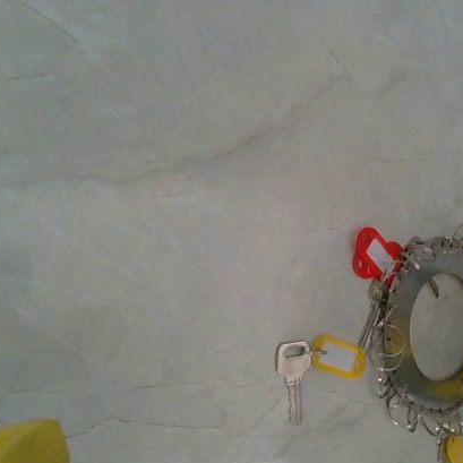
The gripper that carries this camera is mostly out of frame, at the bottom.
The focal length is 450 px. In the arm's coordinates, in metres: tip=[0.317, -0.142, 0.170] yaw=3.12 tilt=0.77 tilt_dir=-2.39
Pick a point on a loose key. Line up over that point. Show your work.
Loose key: at (291, 368)
Spot straight below the gripper: (111, 360)
Offset right in the image ≈ 0.105 m
Offset up in the image ≈ -0.014 m
Image right, in the arm's axes = (cos(yaw), sin(yaw)) = (cos(3.12), sin(3.12)) = (-1.000, 0.022)
Image up, in the arm's axes = (-sin(yaw), cos(yaw)) = (-0.022, -1.000)
Move = offset right * image right + offset up * image up = 0.105 * (-1.000, 0.022) + (-0.014) * (-0.022, -1.000) = (-0.105, 0.016) m
New position = tip + move = (0.317, -0.142) + (-0.105, 0.016) = (0.212, -0.126) m
Length of the move = sqrt((-0.105)^2 + 0.016^2) = 0.106 m
Lined up before moving (within 0.02 m)? 0.106 >= 0.02, so no
